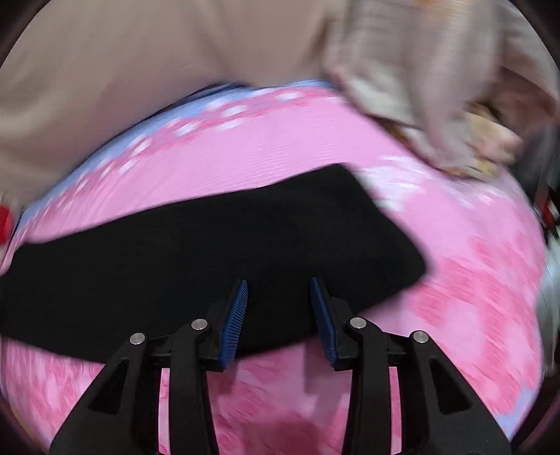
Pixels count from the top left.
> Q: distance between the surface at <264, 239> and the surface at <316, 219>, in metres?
0.043
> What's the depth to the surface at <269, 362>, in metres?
0.113
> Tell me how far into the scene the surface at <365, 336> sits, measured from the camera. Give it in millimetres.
66
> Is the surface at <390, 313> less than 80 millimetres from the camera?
no
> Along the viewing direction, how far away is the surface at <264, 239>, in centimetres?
15.9
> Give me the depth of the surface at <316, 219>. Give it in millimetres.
165
